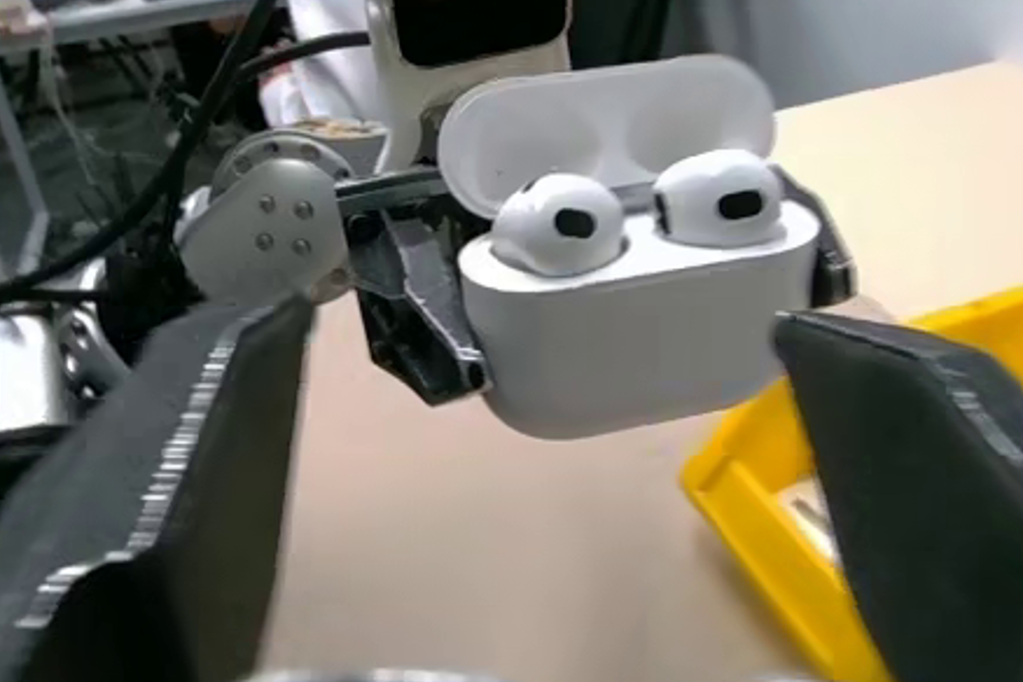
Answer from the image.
what's the real distance the tiny white stemmed earbud at (557,227) to the white case at (655,337)
=> 0.8 in.
The tiny white stemmed earbud at (557,227) width?
=> 0.7 in.
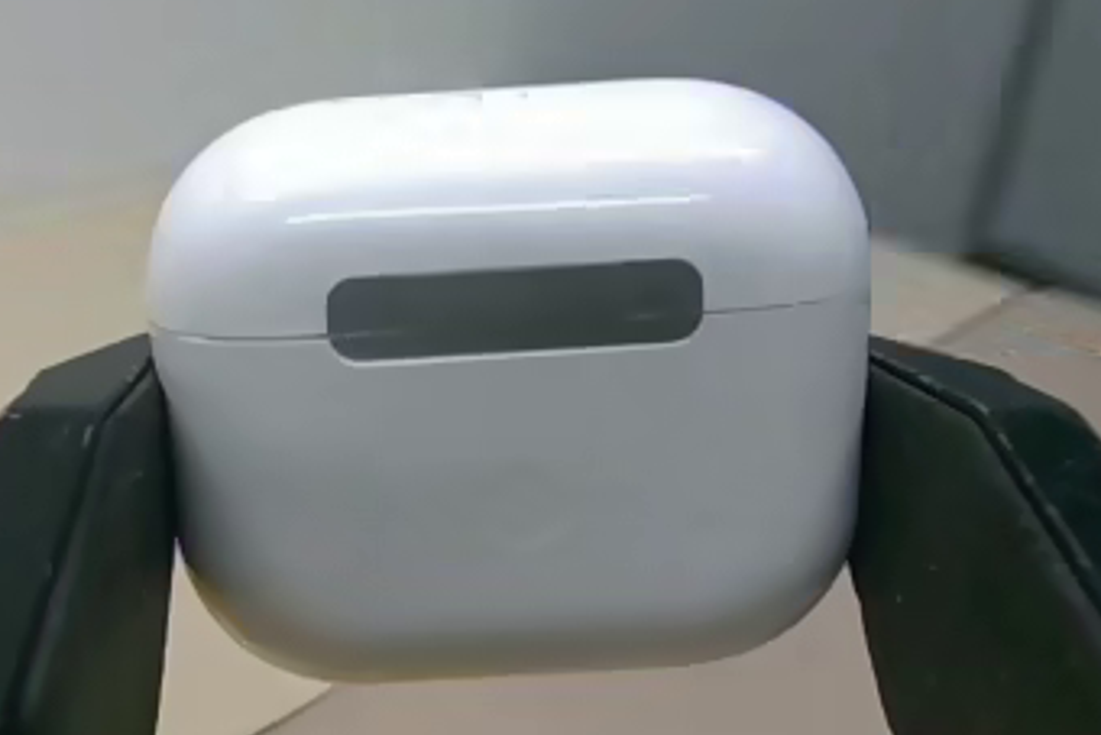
The white case at (513,354) width?
=> 1.8 in.
